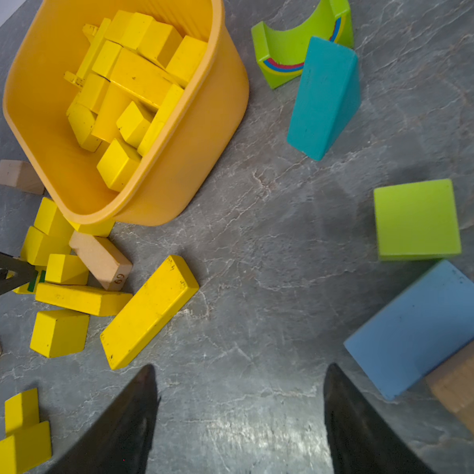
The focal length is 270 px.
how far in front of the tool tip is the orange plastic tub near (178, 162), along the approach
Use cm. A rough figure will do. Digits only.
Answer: 10
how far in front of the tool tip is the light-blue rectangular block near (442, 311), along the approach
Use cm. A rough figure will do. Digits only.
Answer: 3
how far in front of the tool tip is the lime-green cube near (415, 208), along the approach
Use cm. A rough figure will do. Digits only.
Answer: 5
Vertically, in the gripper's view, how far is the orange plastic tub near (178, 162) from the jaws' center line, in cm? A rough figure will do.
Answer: 5 up
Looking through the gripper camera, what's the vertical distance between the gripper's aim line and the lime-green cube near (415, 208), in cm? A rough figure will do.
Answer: 4 up
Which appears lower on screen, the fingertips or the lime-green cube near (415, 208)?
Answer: the fingertips
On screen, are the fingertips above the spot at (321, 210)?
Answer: no
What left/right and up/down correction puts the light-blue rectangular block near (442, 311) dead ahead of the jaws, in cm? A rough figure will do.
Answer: 9 to the right; 1 up
